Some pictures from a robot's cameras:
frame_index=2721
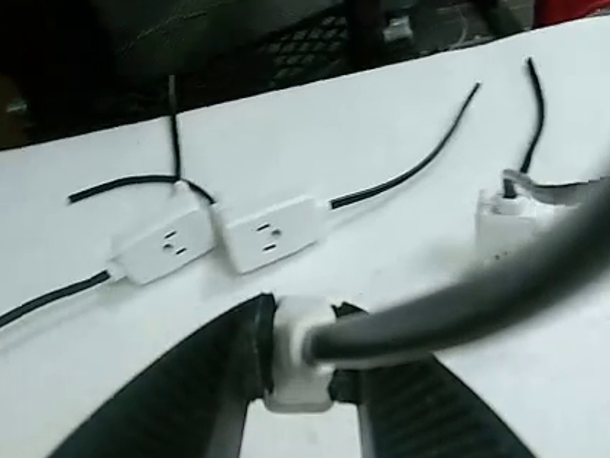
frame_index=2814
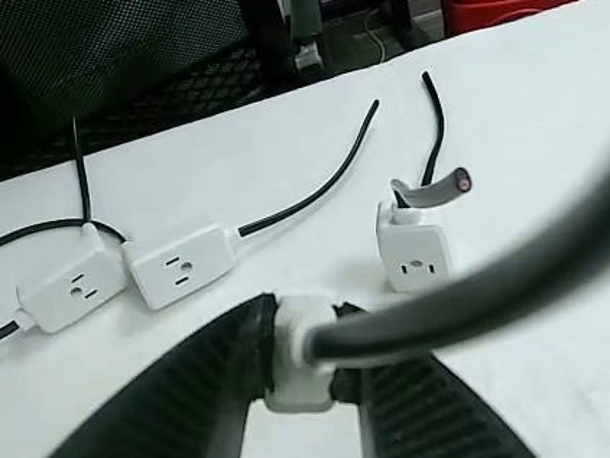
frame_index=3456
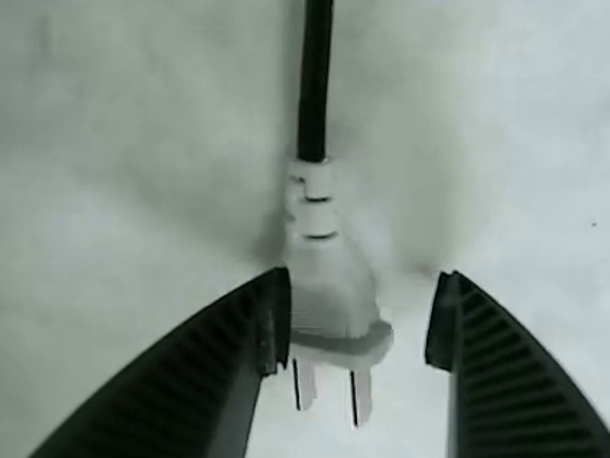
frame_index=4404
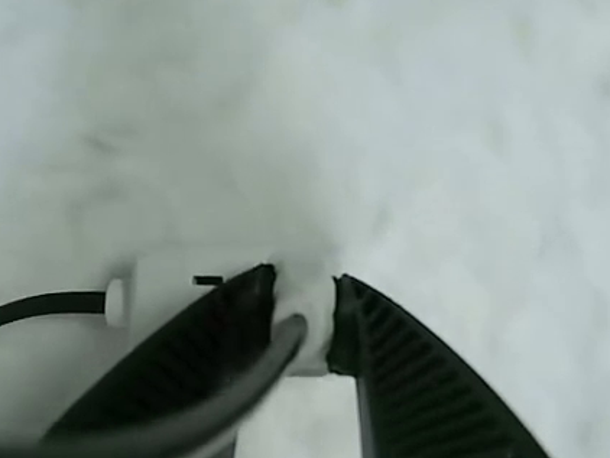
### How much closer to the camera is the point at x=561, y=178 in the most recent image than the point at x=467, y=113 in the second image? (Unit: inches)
8.7 in

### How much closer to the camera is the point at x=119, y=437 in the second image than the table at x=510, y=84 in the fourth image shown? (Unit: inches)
2.7 in

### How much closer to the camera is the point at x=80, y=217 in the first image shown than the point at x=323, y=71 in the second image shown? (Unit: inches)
10.3 in

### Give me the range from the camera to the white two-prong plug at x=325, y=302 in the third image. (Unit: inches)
4.9 in

